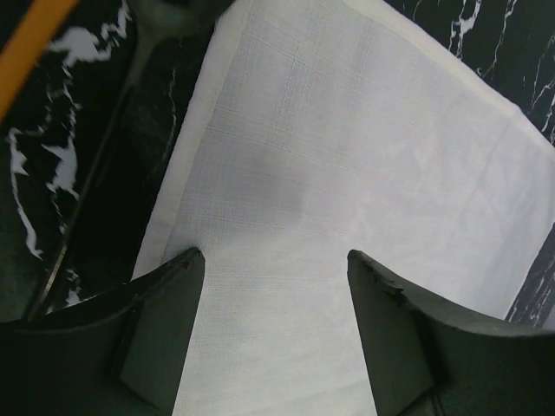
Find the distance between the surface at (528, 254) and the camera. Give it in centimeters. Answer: 41.7 cm.
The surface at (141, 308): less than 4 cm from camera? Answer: No.
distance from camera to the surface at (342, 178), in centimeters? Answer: 18.6 cm.
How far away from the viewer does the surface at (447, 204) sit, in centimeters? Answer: 26.1 cm.
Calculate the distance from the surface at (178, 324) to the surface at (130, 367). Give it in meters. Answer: 0.036 m.
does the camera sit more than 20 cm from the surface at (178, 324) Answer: No.
